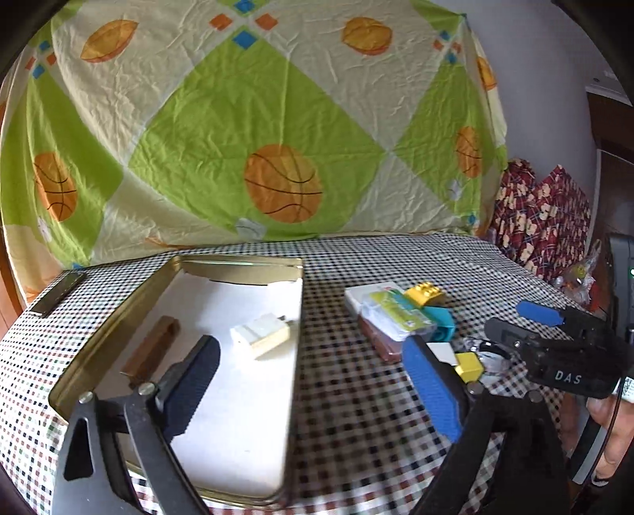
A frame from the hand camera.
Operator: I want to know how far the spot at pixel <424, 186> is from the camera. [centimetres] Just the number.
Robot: 53.5
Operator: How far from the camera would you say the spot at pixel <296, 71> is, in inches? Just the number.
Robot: 13.5
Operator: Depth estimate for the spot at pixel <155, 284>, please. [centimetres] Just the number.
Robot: 26.9
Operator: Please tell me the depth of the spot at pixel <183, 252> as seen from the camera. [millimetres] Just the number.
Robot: 451
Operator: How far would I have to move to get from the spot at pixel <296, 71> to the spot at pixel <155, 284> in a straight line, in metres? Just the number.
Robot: 0.438
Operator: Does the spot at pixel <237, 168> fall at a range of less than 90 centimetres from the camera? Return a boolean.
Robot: True
